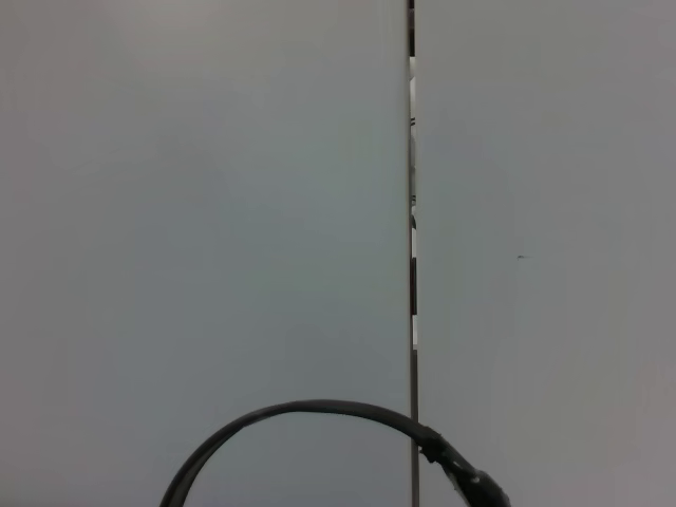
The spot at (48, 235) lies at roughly 52 cm from the camera.
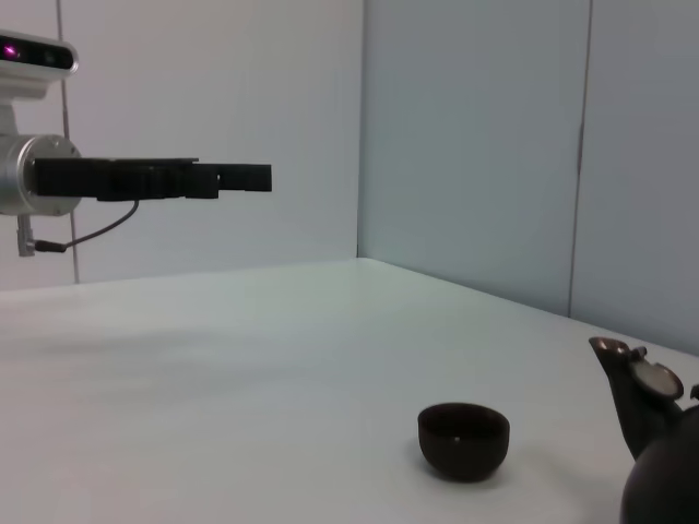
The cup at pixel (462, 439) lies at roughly 36 cm from the camera.
